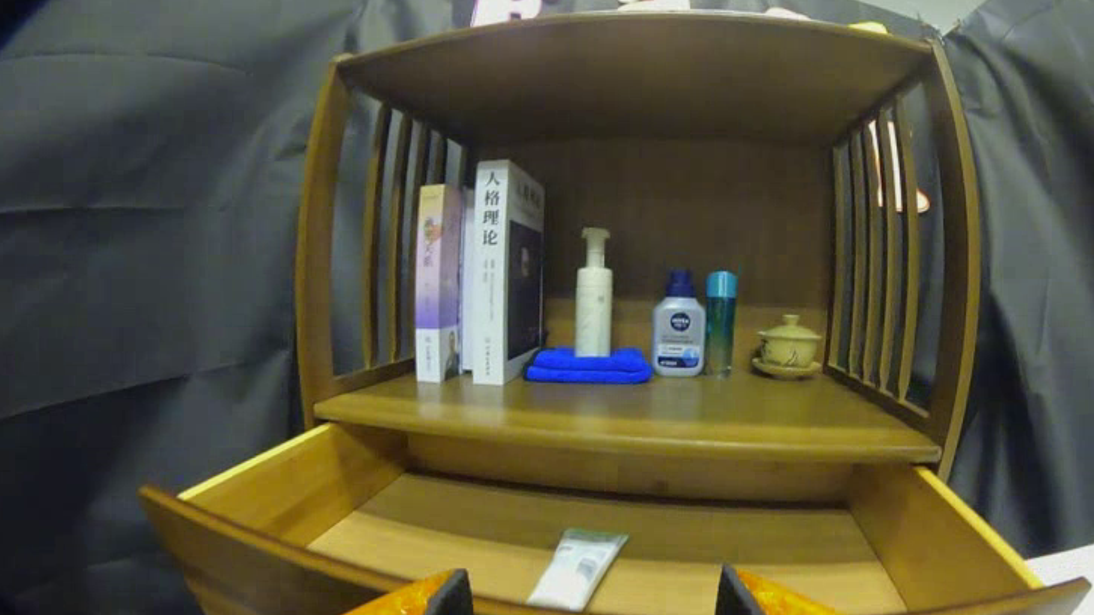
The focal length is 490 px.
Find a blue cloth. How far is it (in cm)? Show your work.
Pixel: (617, 368)
Opposite edges: (529, 364), (648, 367)
Apparent size = sqrt((648 - 529)**2 + (367 - 364)**2) = 119 px
Physical size ~ 12.7 cm
Depth = focal length * physical size / apparent size = 490 * 12.7 / 119 = 52.3 cm
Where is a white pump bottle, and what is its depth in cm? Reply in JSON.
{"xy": [597, 278], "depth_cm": 56.2}
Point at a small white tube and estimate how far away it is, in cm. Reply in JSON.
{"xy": [583, 553], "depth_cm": 36.4}
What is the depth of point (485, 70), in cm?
38.4
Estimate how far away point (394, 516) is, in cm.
41.6
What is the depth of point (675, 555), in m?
0.374
